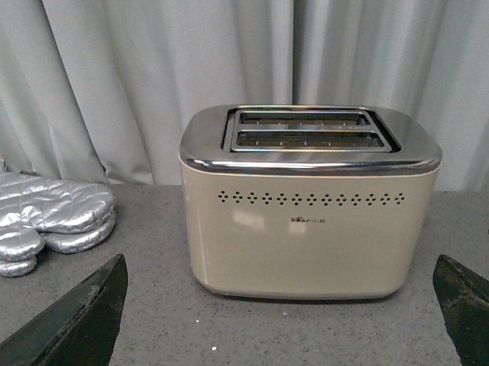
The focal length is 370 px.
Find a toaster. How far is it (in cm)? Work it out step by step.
Position in the image: (308, 197)
Edges: (185, 202), (427, 202)
Size in the image = 427 - 185 = 242 px
Physical size ~ 23.0 cm
Distance from the camera = focal length * physical size / size in the image = 370 * 23.0 / 242 = 35.2 cm
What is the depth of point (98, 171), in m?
0.622
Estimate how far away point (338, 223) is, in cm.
35.0
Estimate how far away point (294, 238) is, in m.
0.360
